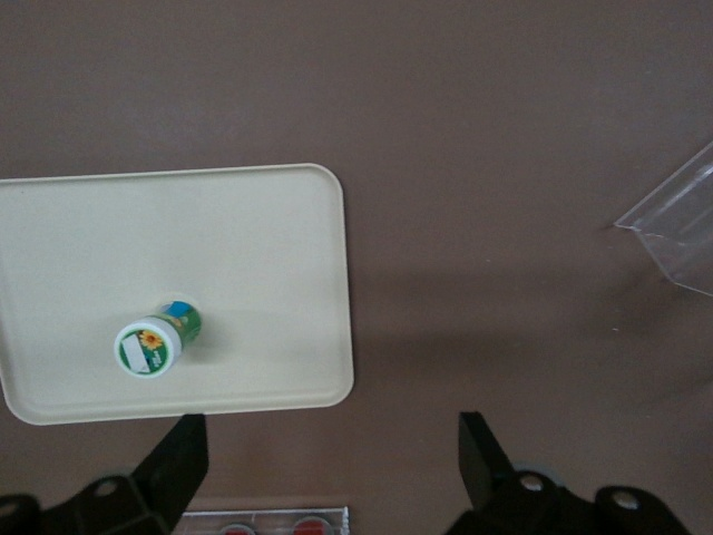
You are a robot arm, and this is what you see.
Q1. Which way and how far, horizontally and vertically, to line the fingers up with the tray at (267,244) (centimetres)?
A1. left 9.2, up 3.9

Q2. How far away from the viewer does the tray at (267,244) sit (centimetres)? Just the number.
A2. 45.8

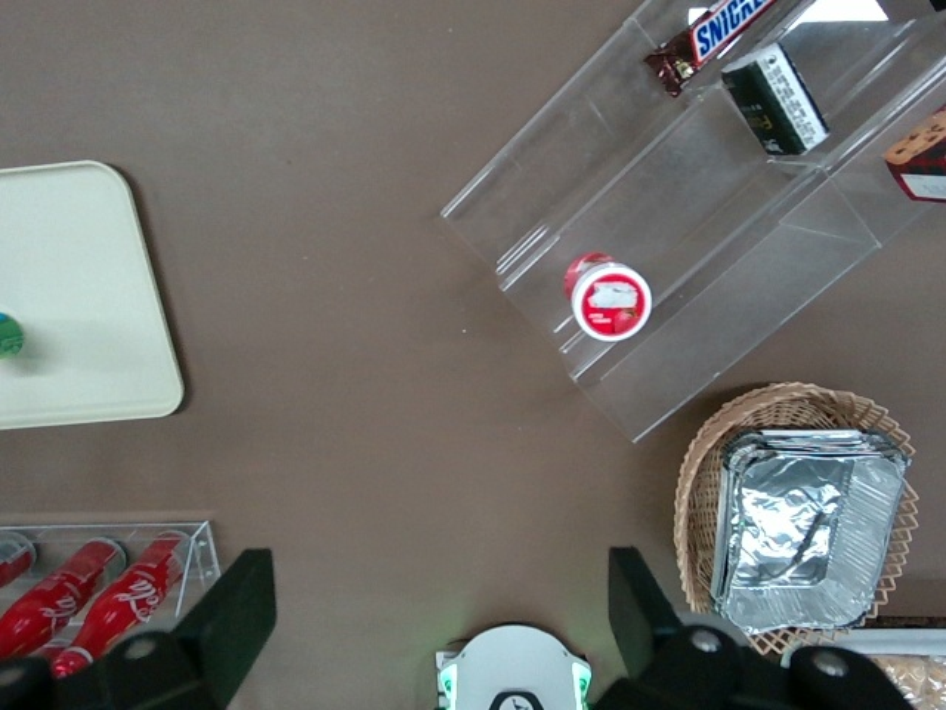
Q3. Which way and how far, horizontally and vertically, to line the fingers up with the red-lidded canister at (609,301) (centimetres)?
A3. right 9.9, up 6.0

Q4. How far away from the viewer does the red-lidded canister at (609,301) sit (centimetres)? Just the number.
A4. 39.9

